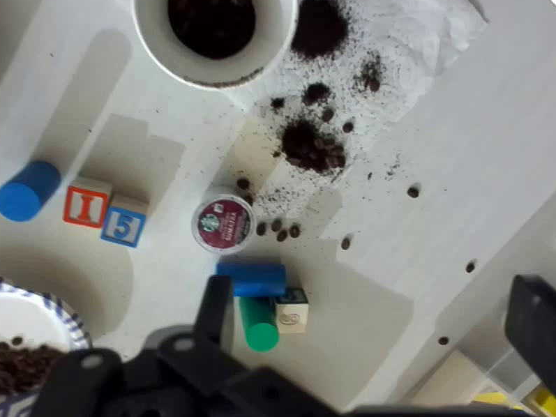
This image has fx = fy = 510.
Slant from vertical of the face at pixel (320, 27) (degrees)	90
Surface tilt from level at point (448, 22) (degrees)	1
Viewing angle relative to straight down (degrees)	21
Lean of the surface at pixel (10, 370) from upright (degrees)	79
